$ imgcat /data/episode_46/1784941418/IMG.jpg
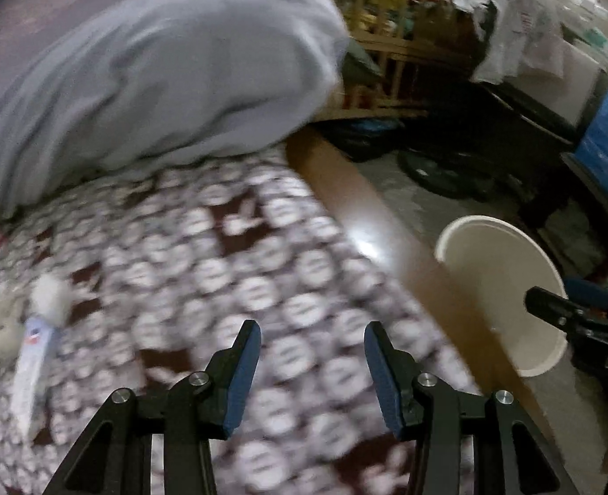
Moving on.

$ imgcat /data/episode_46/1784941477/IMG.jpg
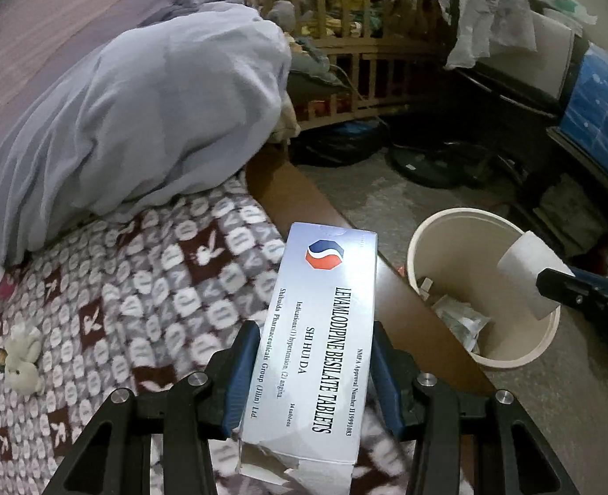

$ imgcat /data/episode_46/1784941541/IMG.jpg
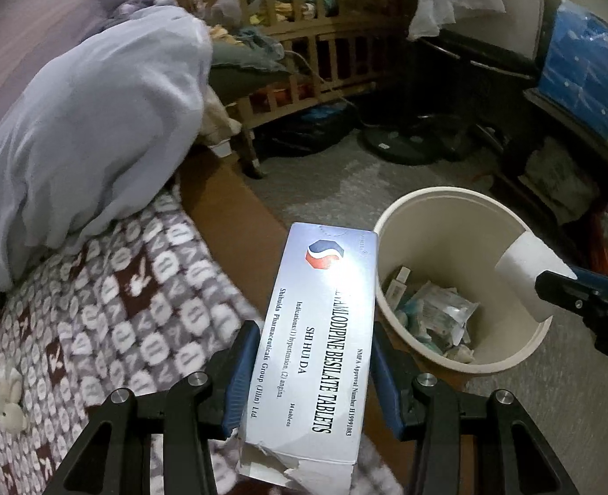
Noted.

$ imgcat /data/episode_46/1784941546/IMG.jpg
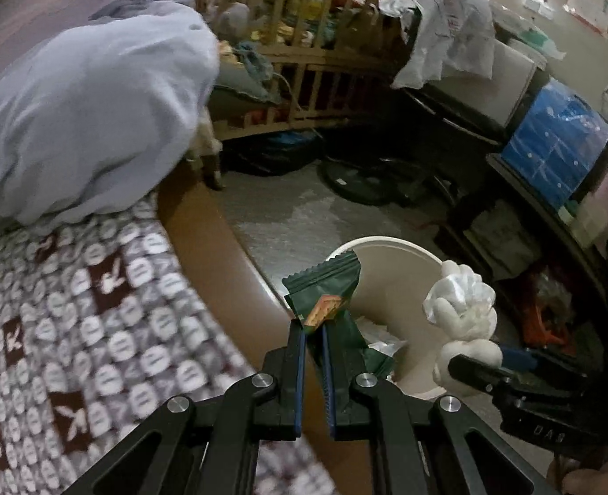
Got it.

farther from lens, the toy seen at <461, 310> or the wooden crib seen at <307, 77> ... the wooden crib
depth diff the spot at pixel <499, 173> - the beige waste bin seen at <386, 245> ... 24.4 cm
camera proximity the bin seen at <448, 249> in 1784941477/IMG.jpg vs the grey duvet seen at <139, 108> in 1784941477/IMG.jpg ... the grey duvet
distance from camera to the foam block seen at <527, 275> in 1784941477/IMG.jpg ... 13.5 cm
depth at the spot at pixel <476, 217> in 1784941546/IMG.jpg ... 85.3 cm
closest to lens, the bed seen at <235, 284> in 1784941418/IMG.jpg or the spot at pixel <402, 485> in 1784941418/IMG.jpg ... the spot at pixel <402, 485> in 1784941418/IMG.jpg
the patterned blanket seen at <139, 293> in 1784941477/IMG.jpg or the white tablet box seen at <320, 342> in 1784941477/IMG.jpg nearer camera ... the white tablet box
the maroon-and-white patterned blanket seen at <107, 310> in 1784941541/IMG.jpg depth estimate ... 20.6 cm
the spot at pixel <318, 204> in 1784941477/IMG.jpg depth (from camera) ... 29.6 cm
